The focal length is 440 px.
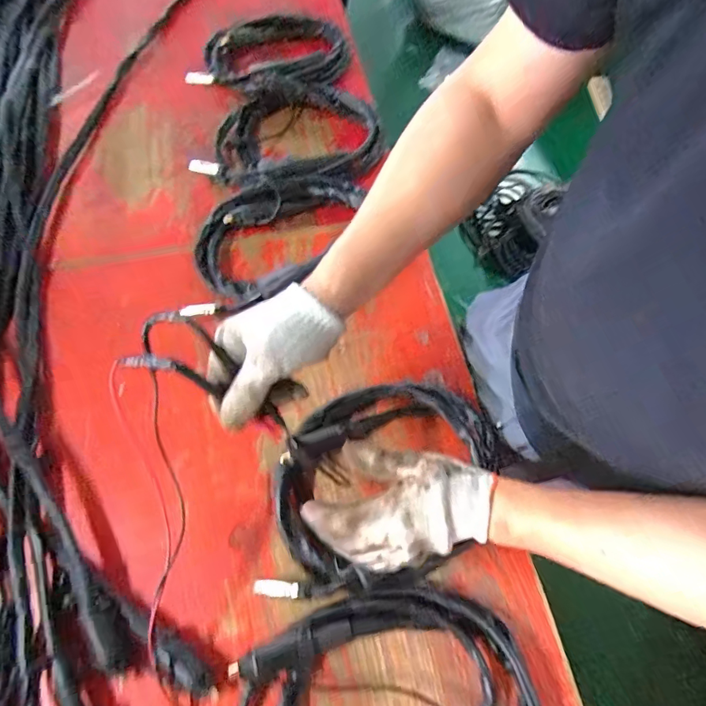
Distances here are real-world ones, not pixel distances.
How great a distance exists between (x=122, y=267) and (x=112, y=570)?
1.439 feet

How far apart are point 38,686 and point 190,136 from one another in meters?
0.876

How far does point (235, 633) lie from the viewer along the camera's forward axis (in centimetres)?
50.8

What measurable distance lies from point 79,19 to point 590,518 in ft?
5.139

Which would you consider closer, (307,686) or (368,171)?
(307,686)

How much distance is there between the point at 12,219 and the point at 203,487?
558 millimetres

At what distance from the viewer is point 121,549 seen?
556 millimetres

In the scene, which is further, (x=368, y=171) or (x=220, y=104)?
(x=220, y=104)

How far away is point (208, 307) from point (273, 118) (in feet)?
1.391

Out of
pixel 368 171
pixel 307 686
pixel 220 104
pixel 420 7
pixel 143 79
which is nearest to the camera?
pixel 307 686

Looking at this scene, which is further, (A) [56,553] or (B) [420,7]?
(B) [420,7]

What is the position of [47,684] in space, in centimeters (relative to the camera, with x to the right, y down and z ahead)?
(-33.0, 35.7, 47.7)

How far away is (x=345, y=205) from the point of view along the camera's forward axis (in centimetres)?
77.7

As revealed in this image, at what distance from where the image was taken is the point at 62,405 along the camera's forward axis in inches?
24.09

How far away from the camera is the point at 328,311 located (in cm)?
38.1

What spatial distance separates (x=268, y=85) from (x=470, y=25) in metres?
1.802

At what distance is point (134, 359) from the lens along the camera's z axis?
0.372 metres

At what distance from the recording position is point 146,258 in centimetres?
71.8

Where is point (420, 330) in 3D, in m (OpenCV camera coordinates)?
(0.109, -0.036, 0.716)

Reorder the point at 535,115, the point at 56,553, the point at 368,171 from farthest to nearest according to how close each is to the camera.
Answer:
the point at 368,171 → the point at 56,553 → the point at 535,115

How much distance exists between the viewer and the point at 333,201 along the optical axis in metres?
0.771

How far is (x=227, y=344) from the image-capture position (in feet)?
1.239

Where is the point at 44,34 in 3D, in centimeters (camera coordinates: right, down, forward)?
(-76.9, -79.2, 110.2)
